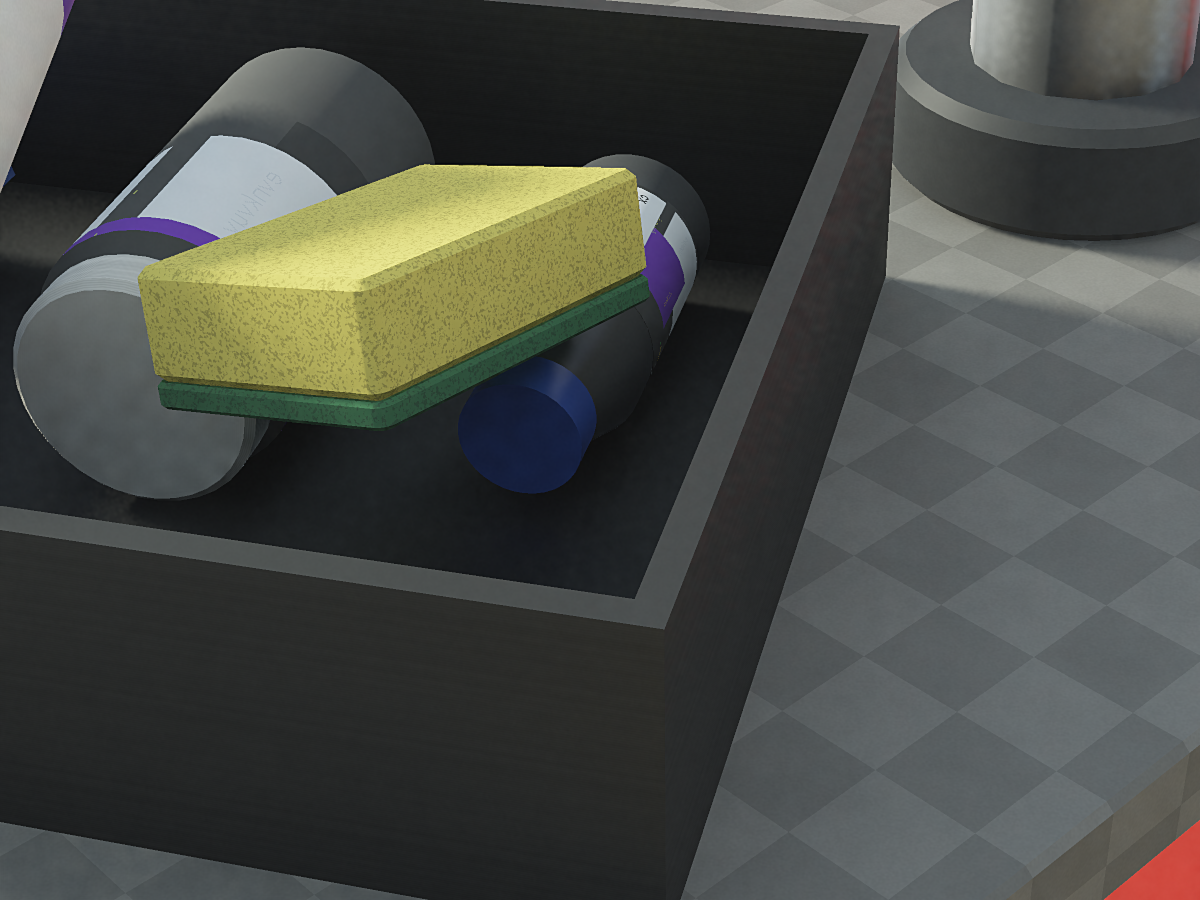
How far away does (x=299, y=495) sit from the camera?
0.55 meters

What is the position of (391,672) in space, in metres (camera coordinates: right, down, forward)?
(-0.037, 0.040, 0.409)

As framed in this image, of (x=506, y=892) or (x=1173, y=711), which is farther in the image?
(x=1173, y=711)

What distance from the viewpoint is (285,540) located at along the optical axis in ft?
1.75

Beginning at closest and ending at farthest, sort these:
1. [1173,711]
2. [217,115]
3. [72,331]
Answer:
[1173,711] → [72,331] → [217,115]

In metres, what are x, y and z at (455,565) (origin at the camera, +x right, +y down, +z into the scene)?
(-0.033, 0.027, 0.524)

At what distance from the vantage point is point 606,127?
626 millimetres

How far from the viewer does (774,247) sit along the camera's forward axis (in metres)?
0.63

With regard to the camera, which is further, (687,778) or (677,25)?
(677,25)

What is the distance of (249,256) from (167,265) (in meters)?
0.02

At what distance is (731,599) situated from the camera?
451mm

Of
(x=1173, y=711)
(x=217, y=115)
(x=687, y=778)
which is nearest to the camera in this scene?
(x=687, y=778)

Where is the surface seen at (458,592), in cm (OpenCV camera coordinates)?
(-2.5, 2.5, 39.7)

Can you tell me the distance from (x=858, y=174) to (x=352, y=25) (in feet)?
0.52

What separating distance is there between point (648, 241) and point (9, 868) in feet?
0.73

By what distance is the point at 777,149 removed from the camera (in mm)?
616

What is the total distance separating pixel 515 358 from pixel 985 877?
0.14 meters

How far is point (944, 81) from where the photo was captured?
2.165 ft

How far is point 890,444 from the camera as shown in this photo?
0.57 meters

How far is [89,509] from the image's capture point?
1.789ft

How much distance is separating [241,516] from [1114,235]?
0.869 ft

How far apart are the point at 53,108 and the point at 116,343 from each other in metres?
0.18

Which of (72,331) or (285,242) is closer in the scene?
(285,242)
